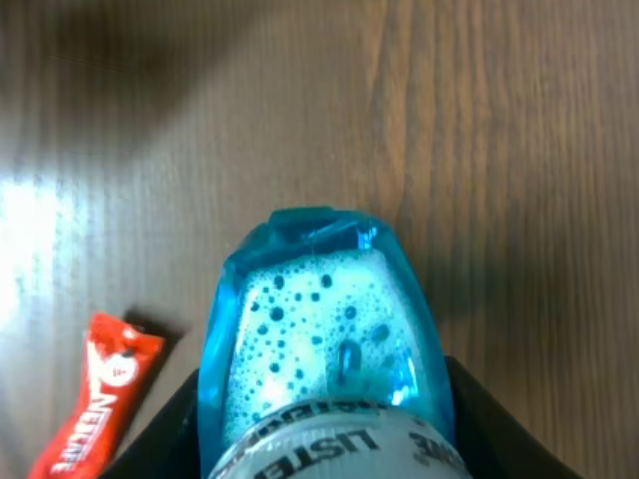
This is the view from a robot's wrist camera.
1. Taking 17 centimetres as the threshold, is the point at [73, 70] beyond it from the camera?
Yes
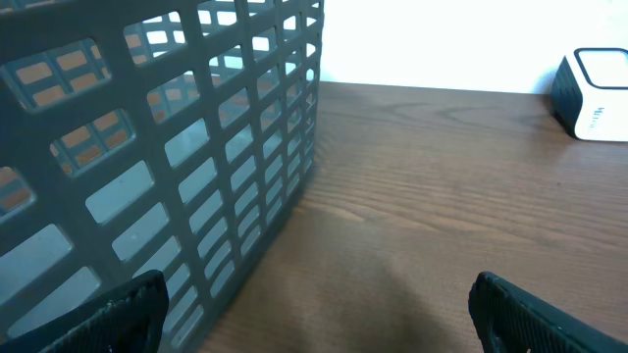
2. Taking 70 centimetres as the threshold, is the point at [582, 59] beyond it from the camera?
No
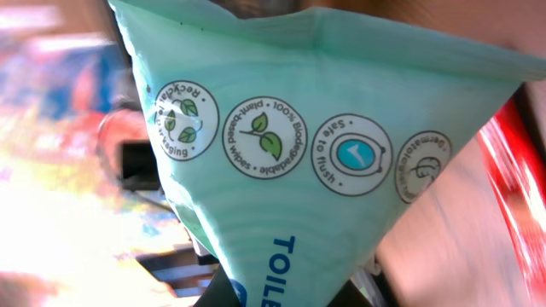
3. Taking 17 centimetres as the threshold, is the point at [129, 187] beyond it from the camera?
Yes
